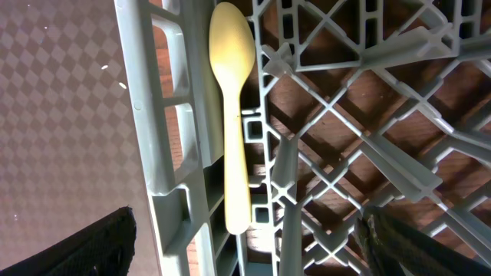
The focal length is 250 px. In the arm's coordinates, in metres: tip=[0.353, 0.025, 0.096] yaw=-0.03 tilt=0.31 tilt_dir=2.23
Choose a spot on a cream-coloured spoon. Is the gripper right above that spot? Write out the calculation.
Cream-coloured spoon: pixel (232, 50)
Where the gripper would land: (268, 162)
Error right in the picture ≈ -0.021 m
Error up in the picture ≈ 0.075 m
Picture right, in the arm's axes = (cos(yaw), sin(yaw)) = (cos(-0.03), sin(-0.03)) = (1.000, -0.030)
Picture up, in the arm's axes = (-sin(yaw), cos(yaw)) = (0.030, 1.000)
Move = error right × picture right + error up × picture up = -0.021 × (1.000, -0.030) + 0.075 × (0.030, 1.000) = (-0.019, 0.076) m
New position = tip + move = (0.353, 0.025) + (-0.019, 0.076) = (0.334, 0.101) m
Distance to move = √((-0.019)² + 0.076²) = 0.078 m
Lined up (within 0.02 m)? 0.078 ≥ 0.02, so no
